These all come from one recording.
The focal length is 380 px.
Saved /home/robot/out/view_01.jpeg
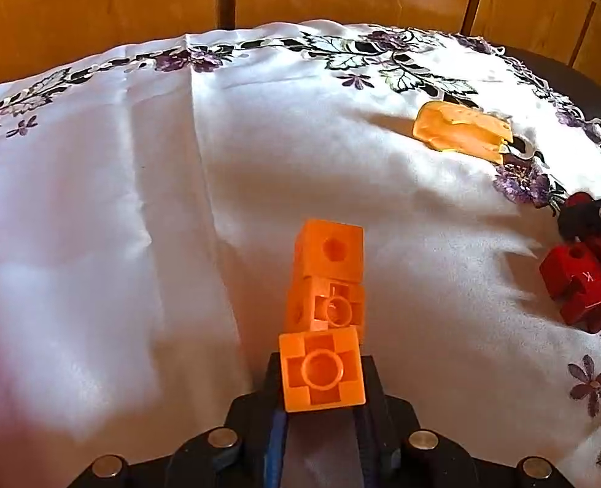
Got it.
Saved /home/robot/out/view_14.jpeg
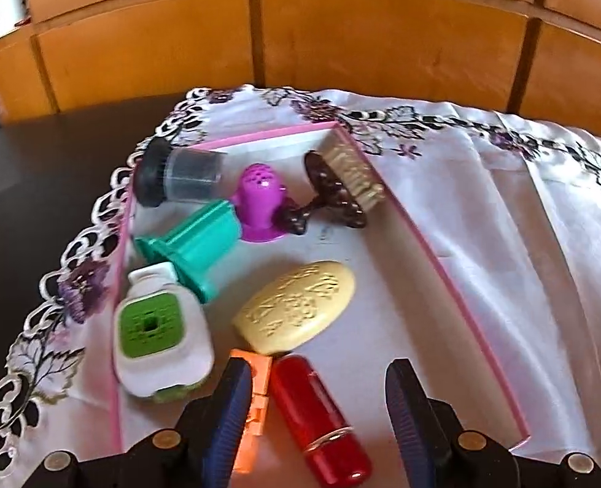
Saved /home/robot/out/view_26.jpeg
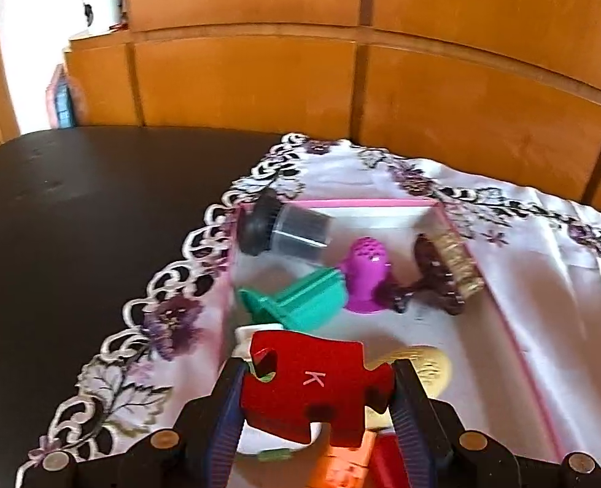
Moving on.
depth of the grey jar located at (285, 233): 29.0 centimetres.
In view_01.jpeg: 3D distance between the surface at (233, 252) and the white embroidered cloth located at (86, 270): 6.4 centimetres.
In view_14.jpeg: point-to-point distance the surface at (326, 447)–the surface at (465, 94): 51.7 centimetres.
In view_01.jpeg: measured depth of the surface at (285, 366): 9.0 centimetres.
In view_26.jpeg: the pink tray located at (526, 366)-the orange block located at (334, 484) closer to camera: The orange block.
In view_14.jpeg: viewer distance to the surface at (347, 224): 25.2 centimetres.
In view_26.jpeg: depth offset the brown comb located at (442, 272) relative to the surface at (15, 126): -116.1 centimetres.
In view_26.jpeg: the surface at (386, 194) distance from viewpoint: 40.4 centimetres.
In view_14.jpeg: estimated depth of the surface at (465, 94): 48.9 centimetres.
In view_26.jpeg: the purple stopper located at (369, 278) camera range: 26.7 centimetres.
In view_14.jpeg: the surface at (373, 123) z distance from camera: 39.7 centimetres.
